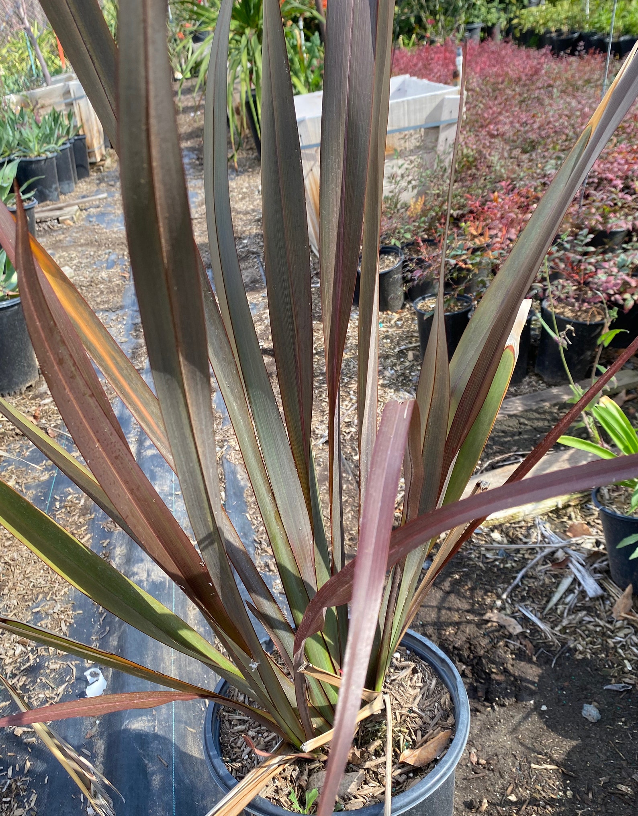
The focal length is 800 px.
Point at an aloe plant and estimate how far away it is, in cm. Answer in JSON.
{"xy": [33, 137], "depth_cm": 453.8}
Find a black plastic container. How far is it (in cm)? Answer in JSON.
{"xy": [572, 351], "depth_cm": 228.6}
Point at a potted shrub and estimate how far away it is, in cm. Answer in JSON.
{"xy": [570, 313], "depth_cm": 232.2}
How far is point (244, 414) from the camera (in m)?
1.090
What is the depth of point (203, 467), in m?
0.928
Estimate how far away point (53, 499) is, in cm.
206.3
